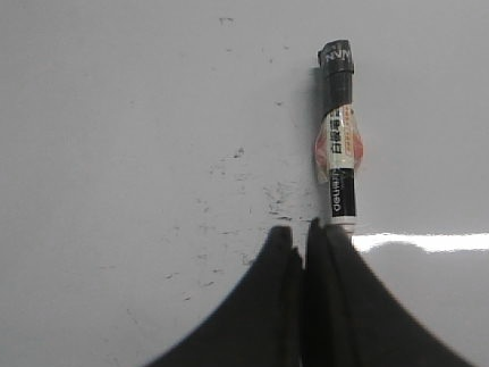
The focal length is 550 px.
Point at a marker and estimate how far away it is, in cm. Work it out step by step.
Location: (339, 147)
Endpoints: (318, 137), (359, 137)
Apparent span = 359 - 318 = 41 px
Physical span: about 2.5 cm
Distance from the camera = focal length * physical span / apparent span = 550 * 2.5 / 41 = 33.5 cm
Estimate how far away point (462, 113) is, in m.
0.36
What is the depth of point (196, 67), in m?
0.36
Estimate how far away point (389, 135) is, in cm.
35.4
